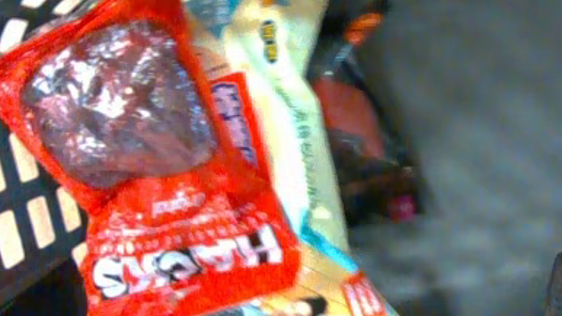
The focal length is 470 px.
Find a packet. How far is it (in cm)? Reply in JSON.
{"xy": [96, 92], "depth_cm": 19.2}
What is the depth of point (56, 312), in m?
0.085
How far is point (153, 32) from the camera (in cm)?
19.2
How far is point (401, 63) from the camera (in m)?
0.274
